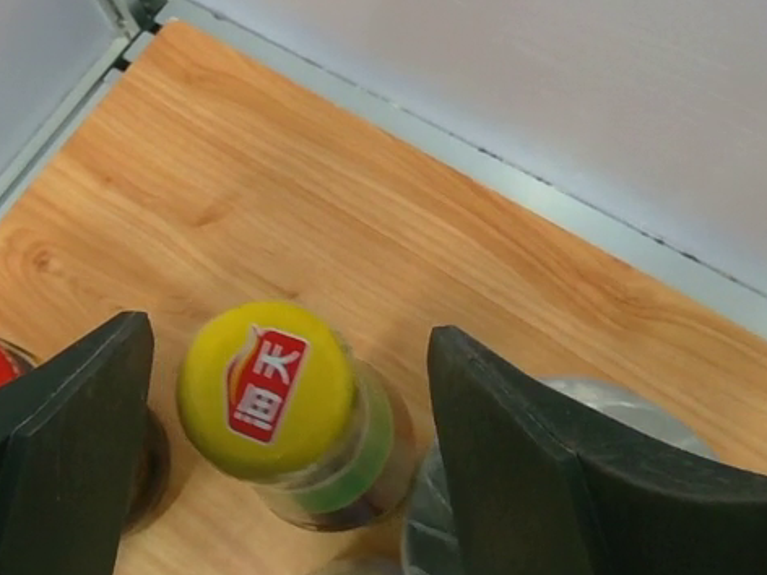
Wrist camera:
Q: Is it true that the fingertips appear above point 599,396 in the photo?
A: yes
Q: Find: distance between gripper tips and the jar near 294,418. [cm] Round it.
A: 3 cm
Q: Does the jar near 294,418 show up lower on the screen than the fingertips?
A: yes
